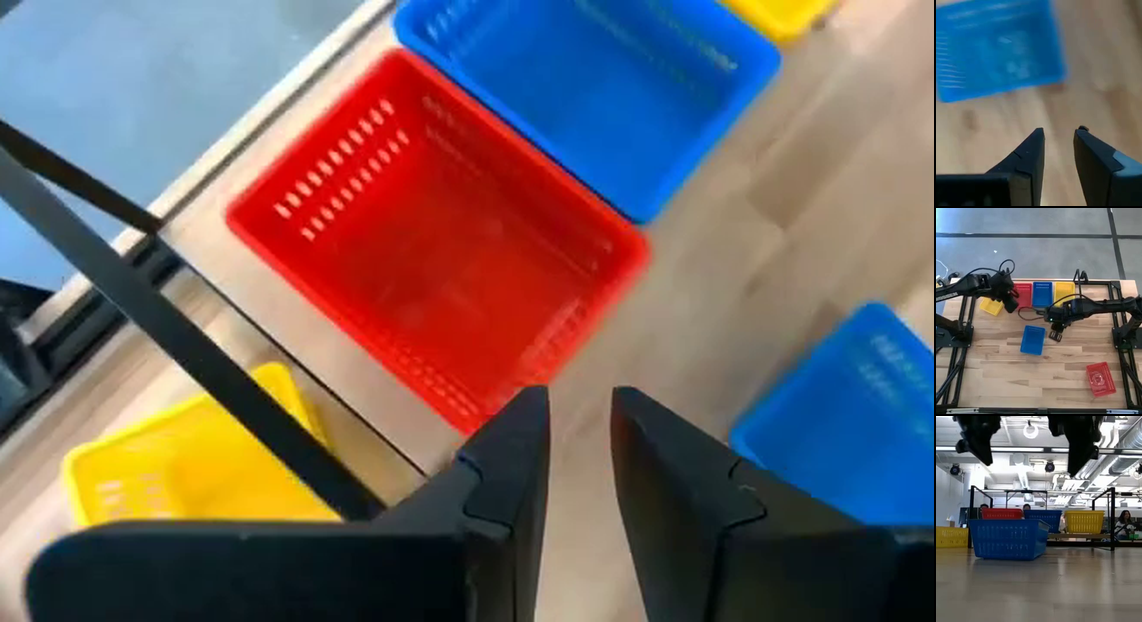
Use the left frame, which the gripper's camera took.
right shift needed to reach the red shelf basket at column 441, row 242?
no
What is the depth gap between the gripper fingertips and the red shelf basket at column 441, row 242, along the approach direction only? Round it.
21 centimetres
